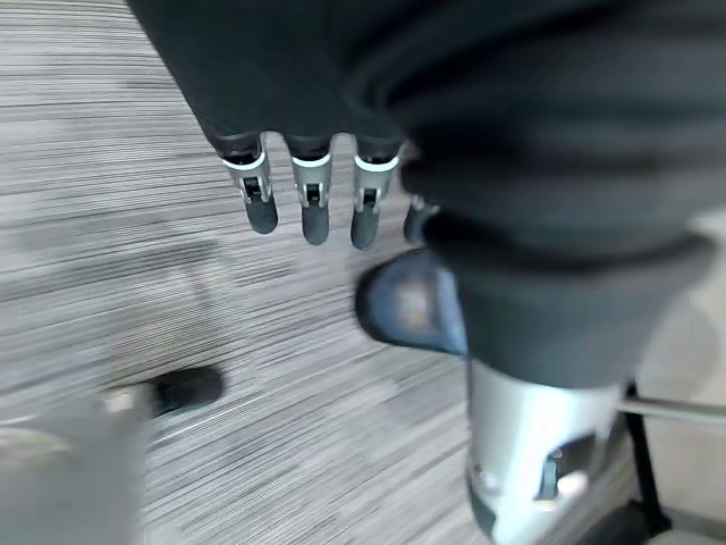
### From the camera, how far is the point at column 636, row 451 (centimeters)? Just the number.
107

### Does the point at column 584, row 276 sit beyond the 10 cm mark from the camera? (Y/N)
N

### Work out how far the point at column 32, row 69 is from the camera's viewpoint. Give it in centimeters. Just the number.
44

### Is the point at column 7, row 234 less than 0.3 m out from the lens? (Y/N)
N

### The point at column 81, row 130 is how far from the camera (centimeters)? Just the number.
47

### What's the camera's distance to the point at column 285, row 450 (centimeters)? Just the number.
58

